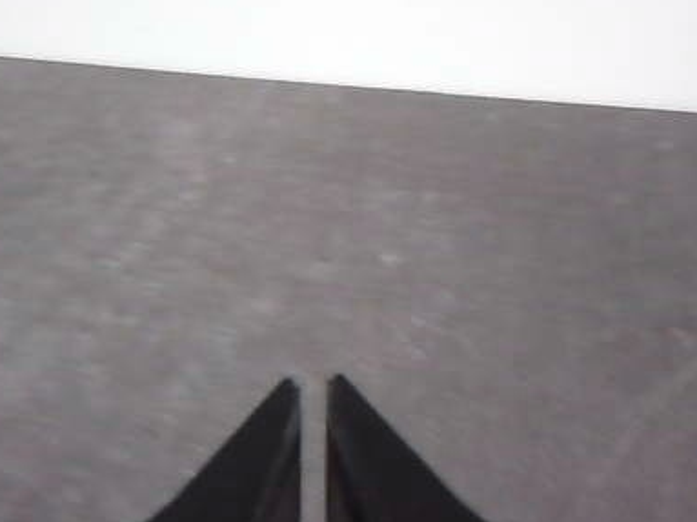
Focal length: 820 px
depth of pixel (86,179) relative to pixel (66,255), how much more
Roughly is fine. It's 0.08 metres deeper.
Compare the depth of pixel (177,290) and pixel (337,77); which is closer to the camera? Pixel (177,290) is the nearer one.
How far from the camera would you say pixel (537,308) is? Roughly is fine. It's about 0.47 metres away.
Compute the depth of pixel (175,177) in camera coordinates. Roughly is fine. Roughly 0.59 metres from the viewpoint.
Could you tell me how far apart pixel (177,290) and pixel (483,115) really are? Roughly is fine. Approximately 0.34 metres.
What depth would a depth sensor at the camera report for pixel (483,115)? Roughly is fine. Maybe 0.70 metres.
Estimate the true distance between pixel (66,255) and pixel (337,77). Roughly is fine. Estimated: 0.33 metres.
